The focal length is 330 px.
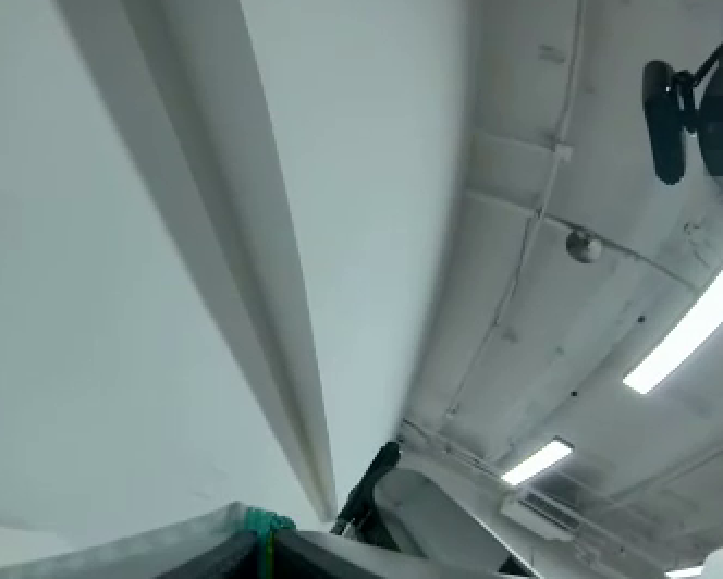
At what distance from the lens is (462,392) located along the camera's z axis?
11.353ft

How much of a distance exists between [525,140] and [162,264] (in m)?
1.89

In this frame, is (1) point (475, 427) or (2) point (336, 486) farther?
(1) point (475, 427)

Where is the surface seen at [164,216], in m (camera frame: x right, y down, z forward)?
(-0.332, -0.144, 0.517)

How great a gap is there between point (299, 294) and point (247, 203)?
9.30 inches

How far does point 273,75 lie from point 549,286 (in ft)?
8.30

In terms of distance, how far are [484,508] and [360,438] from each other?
11.161 feet

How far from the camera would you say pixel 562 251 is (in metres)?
2.27

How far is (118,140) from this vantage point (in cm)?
40.2

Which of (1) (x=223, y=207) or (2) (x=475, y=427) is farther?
(2) (x=475, y=427)

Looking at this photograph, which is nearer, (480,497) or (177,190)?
(177,190)

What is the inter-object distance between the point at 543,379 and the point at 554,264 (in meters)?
1.22

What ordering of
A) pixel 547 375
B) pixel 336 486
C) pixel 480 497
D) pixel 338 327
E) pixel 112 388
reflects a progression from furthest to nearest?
pixel 480 497
pixel 547 375
pixel 336 486
pixel 338 327
pixel 112 388

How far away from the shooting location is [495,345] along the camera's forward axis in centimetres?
303.3

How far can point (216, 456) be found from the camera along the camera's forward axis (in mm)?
878

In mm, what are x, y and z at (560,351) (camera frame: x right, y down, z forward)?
(1711, 446, 2743)

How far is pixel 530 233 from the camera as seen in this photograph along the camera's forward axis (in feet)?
6.54

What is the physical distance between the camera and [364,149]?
0.78 metres

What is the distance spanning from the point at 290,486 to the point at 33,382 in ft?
5.59

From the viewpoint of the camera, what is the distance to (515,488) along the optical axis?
390.8cm

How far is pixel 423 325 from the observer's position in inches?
96.06

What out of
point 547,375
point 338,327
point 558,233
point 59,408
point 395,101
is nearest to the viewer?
point 59,408

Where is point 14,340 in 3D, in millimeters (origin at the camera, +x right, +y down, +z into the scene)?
(-483, 43, 299)
